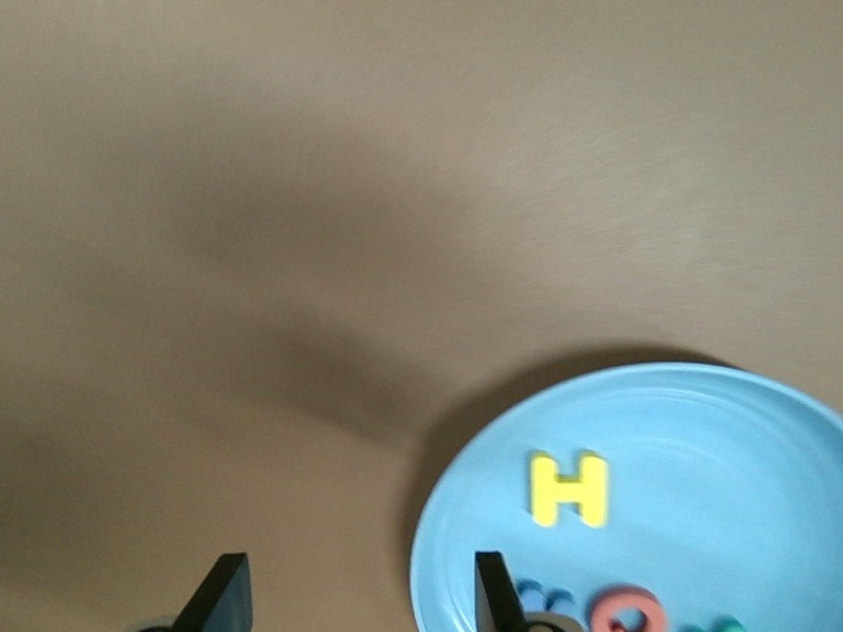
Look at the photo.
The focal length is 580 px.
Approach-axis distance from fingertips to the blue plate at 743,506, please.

7.7 centimeters.

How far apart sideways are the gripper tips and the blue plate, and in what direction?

Right 15.6 centimeters.

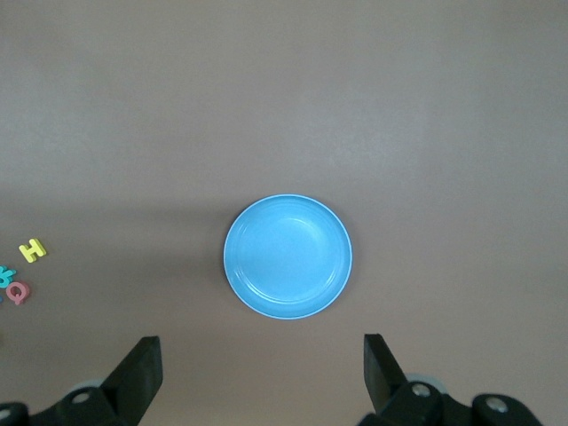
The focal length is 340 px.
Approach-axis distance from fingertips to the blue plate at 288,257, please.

37.8 centimeters.

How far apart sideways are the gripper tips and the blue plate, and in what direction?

Right 1.9 centimeters.

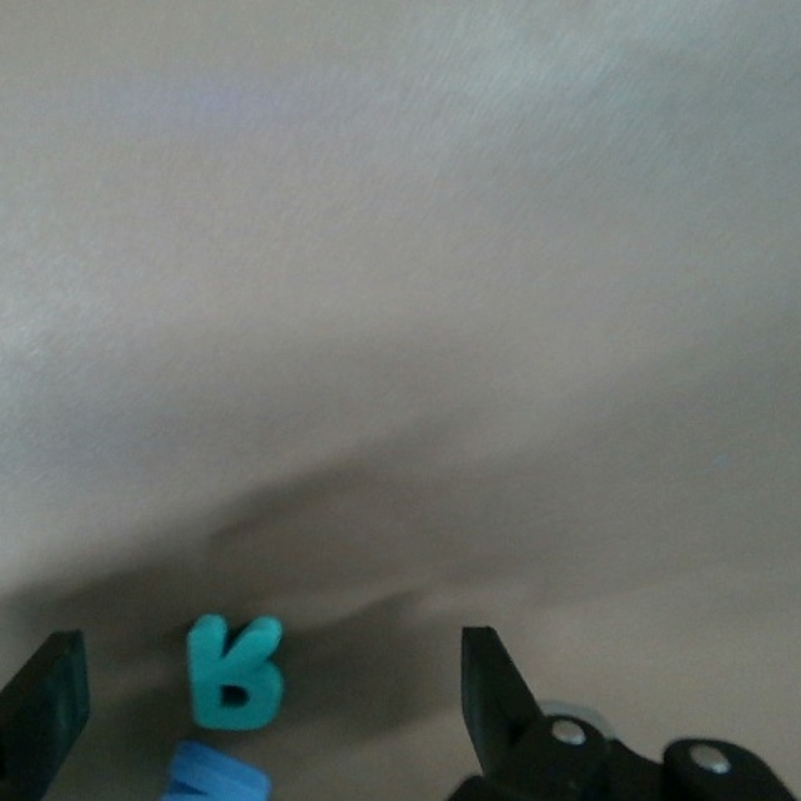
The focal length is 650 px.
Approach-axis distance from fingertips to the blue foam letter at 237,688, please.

2.8 centimeters.

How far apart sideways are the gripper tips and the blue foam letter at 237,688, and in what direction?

Left 1.3 centimeters.

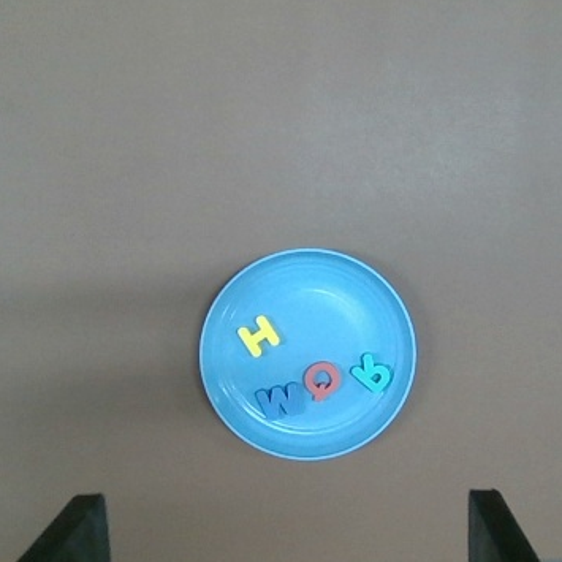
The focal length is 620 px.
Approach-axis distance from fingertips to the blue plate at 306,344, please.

41.0 centimeters.

